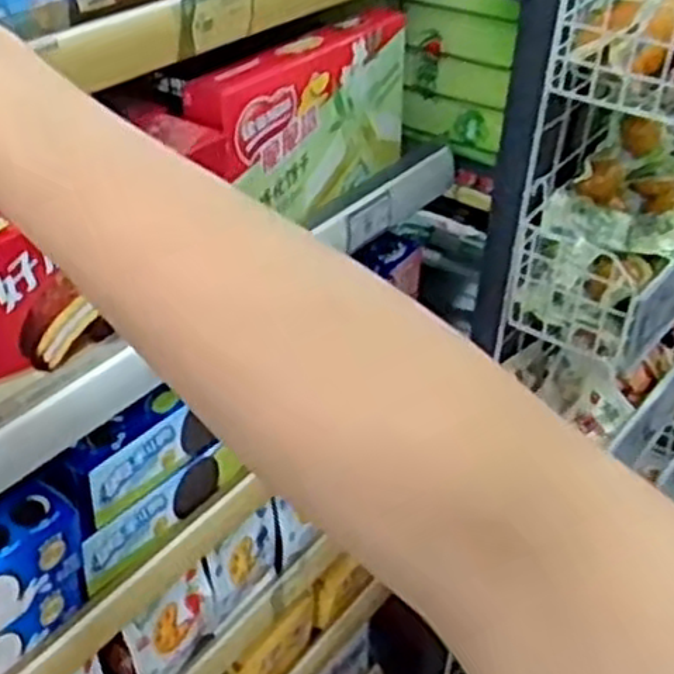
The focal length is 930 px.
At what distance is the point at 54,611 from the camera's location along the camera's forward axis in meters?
0.622

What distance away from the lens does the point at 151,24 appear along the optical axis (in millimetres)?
543

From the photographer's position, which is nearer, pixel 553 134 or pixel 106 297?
pixel 106 297

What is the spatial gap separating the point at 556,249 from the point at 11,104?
599 millimetres

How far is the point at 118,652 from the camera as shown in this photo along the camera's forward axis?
30.03 inches

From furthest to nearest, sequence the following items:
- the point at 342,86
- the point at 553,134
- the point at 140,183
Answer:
the point at 553,134 > the point at 342,86 > the point at 140,183

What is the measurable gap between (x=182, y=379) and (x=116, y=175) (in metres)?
0.064

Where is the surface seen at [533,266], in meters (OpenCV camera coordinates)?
(0.164, -0.061, 0.810)

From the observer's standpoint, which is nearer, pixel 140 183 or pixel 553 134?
pixel 140 183

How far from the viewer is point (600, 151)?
87.6 cm

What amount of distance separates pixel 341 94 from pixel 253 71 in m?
0.099

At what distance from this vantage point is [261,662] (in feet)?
3.125

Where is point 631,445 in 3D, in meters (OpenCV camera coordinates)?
(0.379, 0.140, 1.280)

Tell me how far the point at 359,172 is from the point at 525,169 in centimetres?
13.6

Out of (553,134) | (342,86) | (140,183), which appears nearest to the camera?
(140,183)

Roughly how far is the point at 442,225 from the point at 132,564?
582 millimetres

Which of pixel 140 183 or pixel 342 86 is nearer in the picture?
pixel 140 183

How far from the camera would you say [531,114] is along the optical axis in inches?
29.54

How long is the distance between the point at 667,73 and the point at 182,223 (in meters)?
0.487

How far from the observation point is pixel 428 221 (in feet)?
3.627

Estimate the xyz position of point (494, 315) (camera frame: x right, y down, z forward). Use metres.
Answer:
(0.142, -0.021, 0.879)

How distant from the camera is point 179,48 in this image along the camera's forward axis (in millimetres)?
575

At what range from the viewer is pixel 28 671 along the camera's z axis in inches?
24.42
